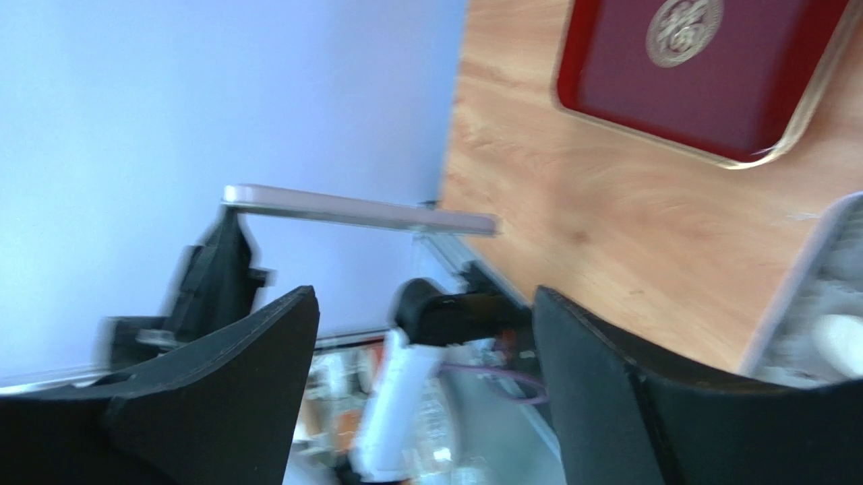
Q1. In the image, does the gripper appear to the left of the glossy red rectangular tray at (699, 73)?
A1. Yes

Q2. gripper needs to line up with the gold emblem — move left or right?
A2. Right

